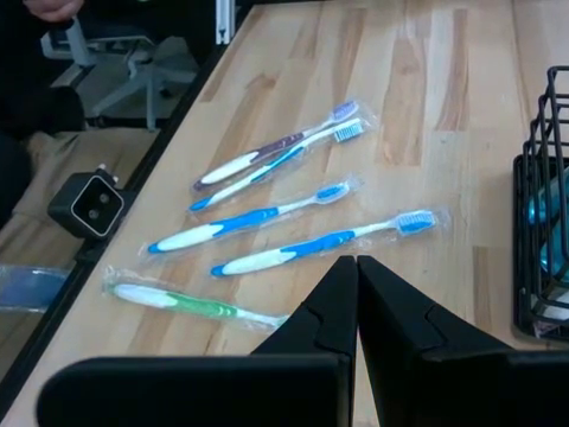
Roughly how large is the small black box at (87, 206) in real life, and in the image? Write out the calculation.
Physical size ≈ 5.9 cm
Endpoints: (69, 231), (110, 177)
Size in the image = √((110 - 69)² + (231 - 177)²) = 68 px
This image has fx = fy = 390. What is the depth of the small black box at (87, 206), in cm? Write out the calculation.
Distance from the camera = focal length · physical size / size in the image = 390 · 5.9 / 68 = 33.8 cm
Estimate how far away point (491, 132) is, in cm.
36.5
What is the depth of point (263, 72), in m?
0.483
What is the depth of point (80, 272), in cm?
33.6
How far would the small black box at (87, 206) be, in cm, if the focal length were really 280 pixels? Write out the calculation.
Distance from the camera = focal length · physical size / size in the image = 280 · 5.9 / 68 = 24.3 cm
